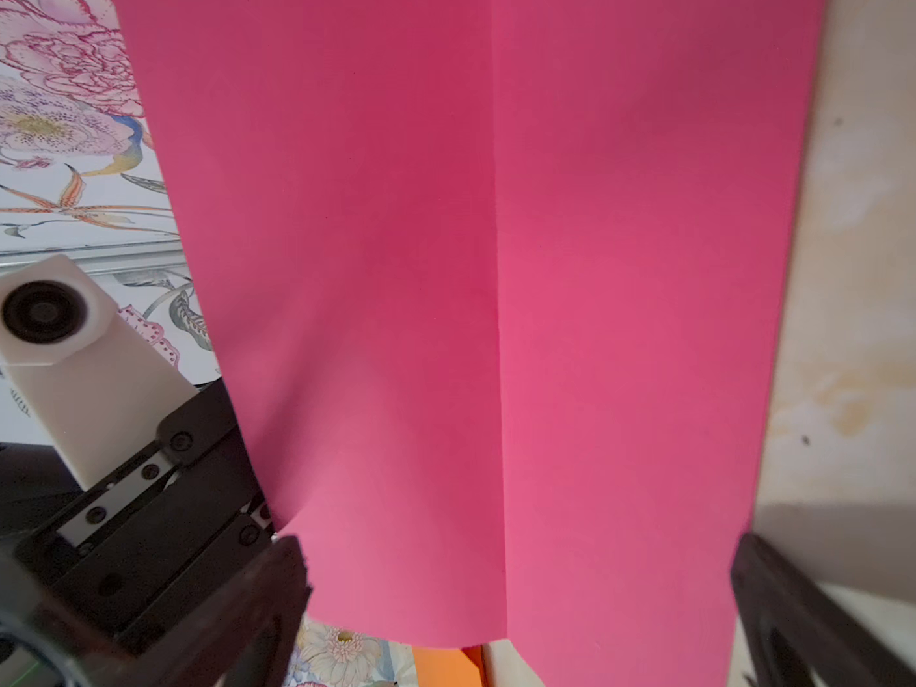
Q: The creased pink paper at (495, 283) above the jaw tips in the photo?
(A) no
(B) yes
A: (B)
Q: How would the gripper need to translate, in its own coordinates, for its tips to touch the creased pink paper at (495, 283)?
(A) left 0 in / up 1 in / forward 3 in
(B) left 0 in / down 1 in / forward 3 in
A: (A)
